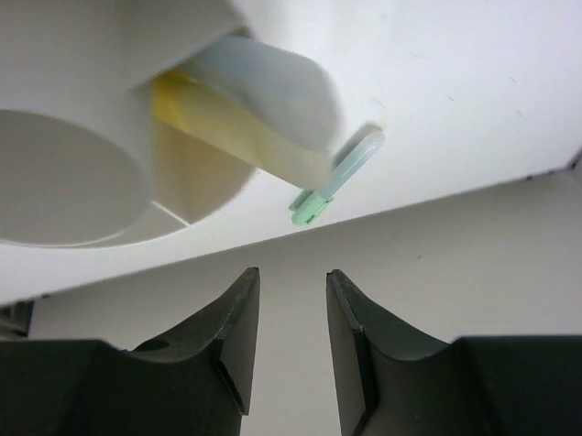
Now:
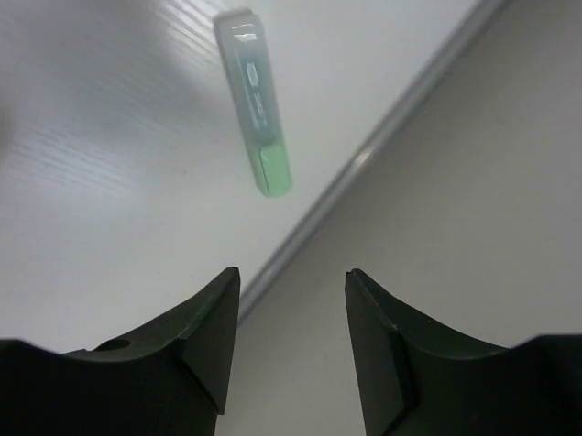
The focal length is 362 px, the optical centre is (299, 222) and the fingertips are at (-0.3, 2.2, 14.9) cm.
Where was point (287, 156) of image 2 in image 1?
[324, 207]
